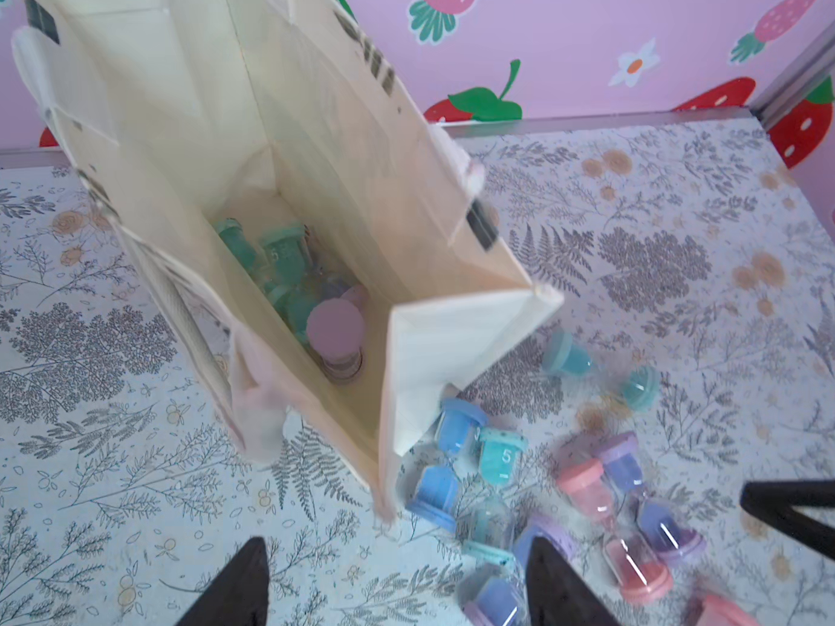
For the fingertips to be even with the canvas bag at (187, 153), the arm must advance 0.259 m.
The TCP, moving up or down in the tool frame to center on the canvas bag at (187, 153), needs to go 0.057 m up.
The canvas bag at (187, 153) is positioned to the gripper's left.
